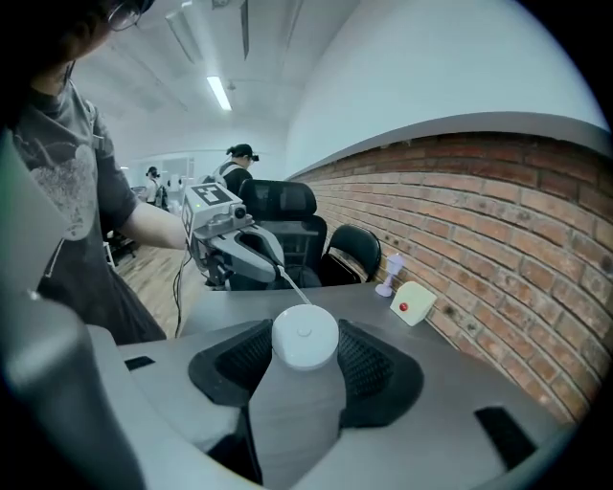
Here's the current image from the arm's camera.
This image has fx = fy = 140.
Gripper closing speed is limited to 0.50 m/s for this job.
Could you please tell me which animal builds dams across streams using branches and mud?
The beaver.
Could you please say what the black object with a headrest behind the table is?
An office chair.
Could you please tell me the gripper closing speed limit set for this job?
0.50 m/s
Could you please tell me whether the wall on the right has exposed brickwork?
Yes, the wall on the right has exposed brickwork.
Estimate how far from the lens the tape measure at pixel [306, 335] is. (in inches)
3.7 inches
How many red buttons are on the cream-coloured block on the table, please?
There is one red button on the block.
